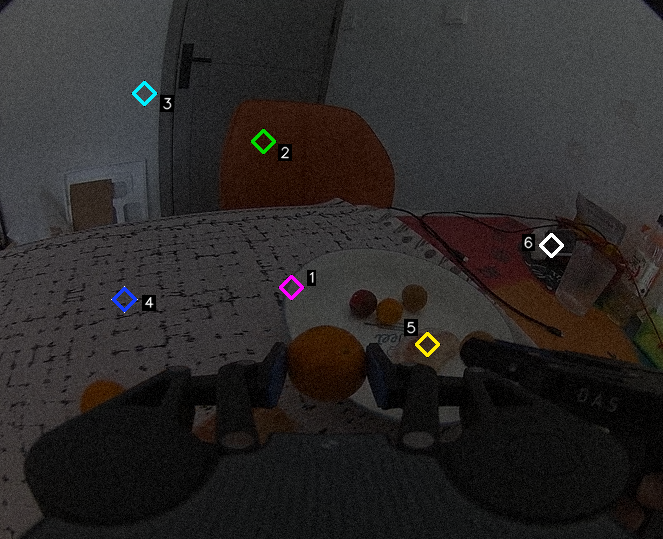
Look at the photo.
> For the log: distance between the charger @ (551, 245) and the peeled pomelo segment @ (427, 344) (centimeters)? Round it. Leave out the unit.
45
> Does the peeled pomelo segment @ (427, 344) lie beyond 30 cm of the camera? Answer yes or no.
no
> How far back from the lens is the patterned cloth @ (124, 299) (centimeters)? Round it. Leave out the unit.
24
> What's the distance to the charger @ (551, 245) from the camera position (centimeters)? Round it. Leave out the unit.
49
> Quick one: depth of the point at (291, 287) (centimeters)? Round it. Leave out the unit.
25
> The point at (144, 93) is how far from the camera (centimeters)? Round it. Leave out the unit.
108
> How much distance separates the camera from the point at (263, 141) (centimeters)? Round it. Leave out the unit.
63
